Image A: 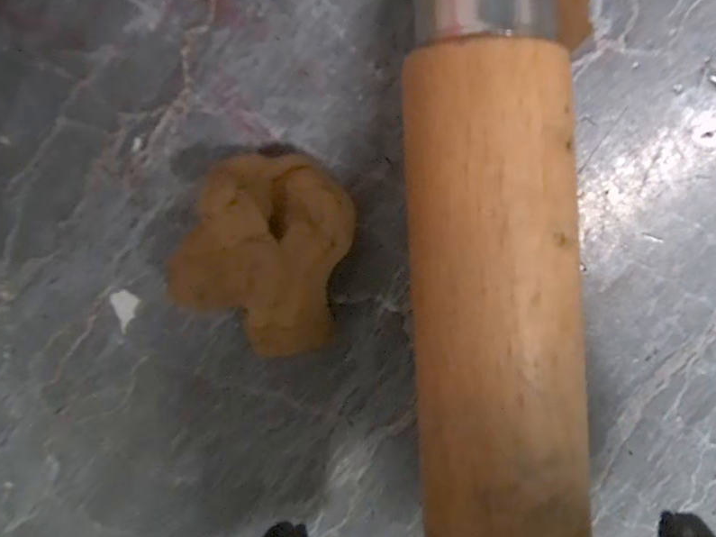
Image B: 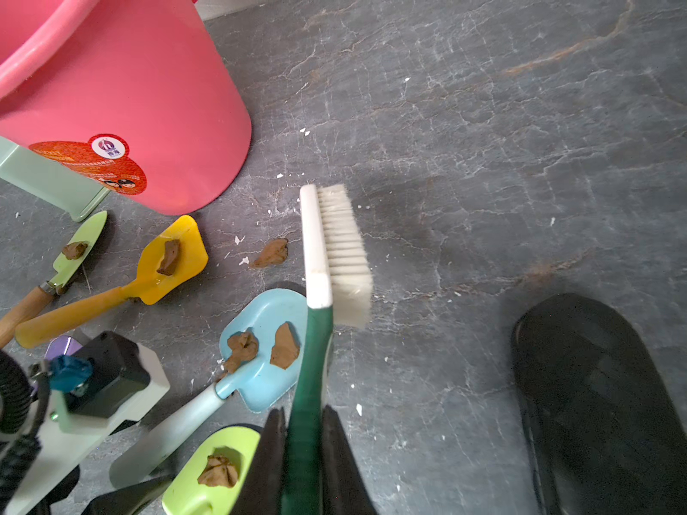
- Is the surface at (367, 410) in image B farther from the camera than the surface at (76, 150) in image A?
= yes
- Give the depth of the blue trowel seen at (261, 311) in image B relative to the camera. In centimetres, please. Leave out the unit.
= 24.4
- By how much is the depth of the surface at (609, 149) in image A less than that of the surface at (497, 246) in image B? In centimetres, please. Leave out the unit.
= 13.5
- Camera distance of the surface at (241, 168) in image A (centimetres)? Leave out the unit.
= 8.9
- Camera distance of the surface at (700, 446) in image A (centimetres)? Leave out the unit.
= 10.6
